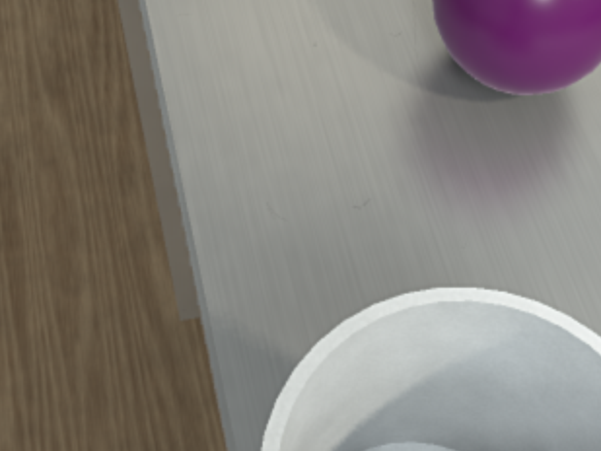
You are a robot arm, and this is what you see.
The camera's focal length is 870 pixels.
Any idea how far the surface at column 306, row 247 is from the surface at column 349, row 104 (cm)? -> 6.1 centimeters
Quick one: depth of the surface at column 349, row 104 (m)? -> 0.306 meters
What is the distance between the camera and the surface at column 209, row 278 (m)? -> 0.265 meters
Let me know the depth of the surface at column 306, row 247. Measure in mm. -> 272 millimeters
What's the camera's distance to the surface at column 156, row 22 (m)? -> 0.322 meters
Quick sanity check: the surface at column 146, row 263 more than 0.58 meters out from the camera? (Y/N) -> Y
